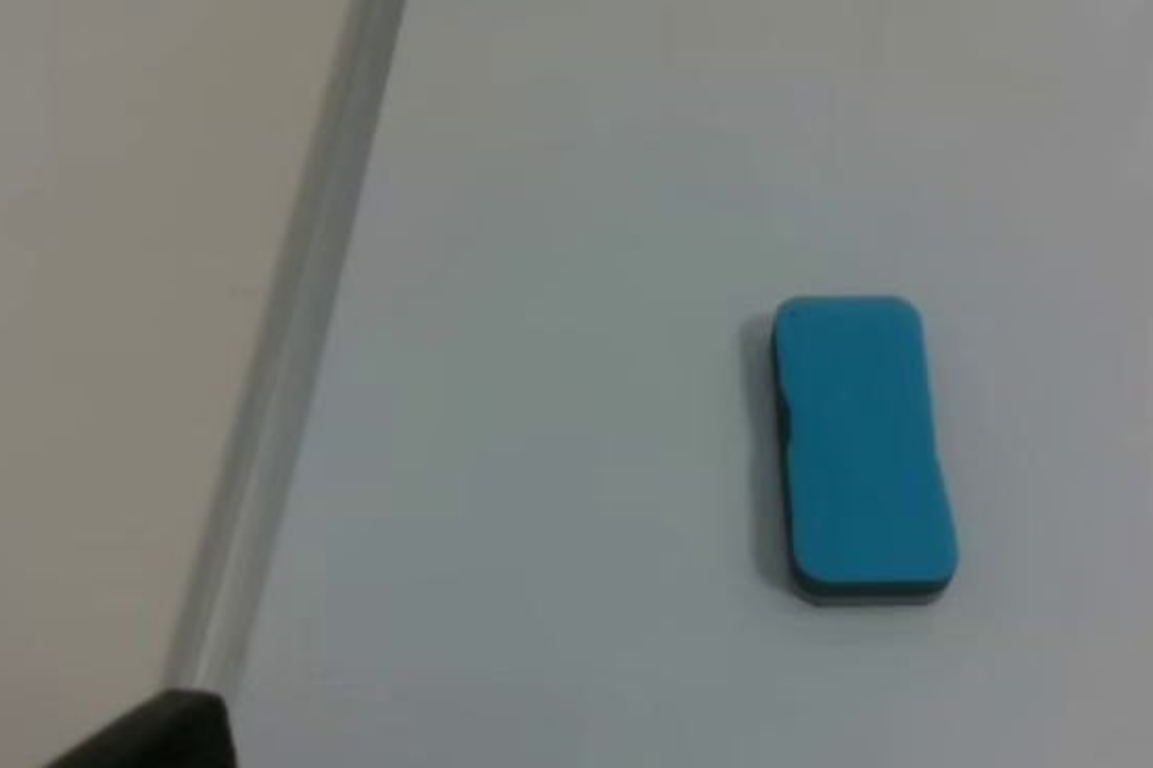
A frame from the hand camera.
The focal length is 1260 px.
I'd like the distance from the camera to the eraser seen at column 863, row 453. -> 35.0 cm or so.
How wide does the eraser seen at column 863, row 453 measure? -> Best guess: 4.4 cm.
